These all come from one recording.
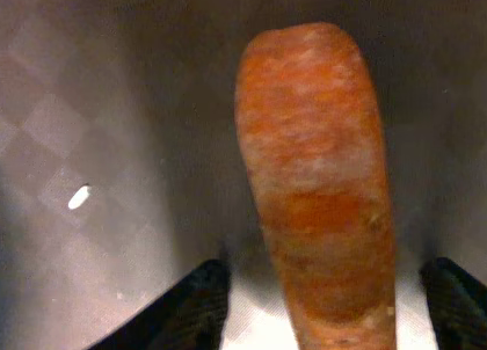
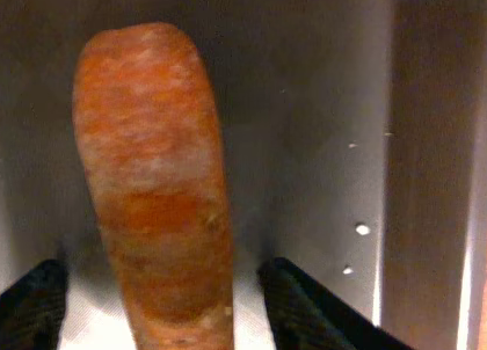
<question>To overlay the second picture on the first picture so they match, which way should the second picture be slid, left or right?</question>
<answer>Right.</answer>
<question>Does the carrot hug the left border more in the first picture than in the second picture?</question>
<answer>No.</answer>
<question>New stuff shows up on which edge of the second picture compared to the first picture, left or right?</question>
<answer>Right.</answer>
